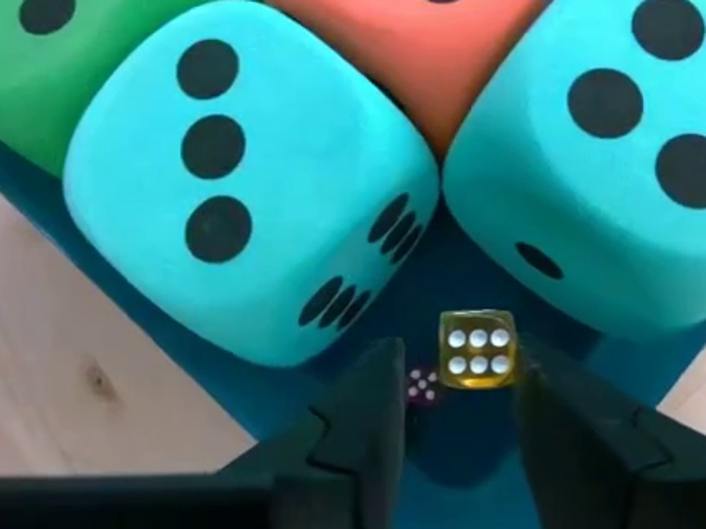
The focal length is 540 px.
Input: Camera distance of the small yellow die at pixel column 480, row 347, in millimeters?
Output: 102 mm
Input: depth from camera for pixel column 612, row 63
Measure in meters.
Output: 0.12 m
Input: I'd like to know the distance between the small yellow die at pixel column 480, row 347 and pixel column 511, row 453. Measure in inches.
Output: 4 in
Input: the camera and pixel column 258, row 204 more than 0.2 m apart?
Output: No
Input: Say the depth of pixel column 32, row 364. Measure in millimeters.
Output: 232 mm
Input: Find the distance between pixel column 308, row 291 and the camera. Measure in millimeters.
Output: 137 mm
